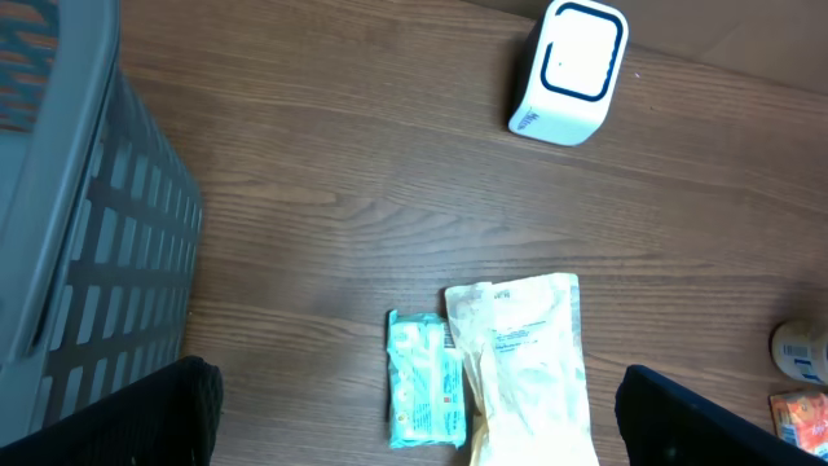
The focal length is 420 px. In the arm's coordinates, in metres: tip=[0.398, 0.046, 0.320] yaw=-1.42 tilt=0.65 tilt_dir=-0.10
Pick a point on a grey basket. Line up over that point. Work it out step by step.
Grey basket: at (89, 246)
Going straight down, the gripper lands at: (352, 322)
Offset right in the picture: about -0.122 m
Offset up in the picture: about 0.040 m
Picture right, in the arm's axes = (cos(yaw), sin(yaw)) = (cos(-1.42), sin(-1.42)) = (0.150, -0.989)
Picture up, in the arm's axes = (-sin(yaw), cos(yaw)) = (0.989, 0.150)
Move = offset right * picture right + offset up * picture up = -0.122 * (0.150, -0.989) + 0.040 * (0.989, 0.150) = (0.021, 0.127) m
Target = tip + move = (0.398, 0.046) + (0.021, 0.127) = (0.419, 0.173) m
Distance to move = sqrt(0.021^2 + 0.127^2) = 0.129 m
Lined up before the move (within 0.02 m)? 0.129 >= 0.02, so no
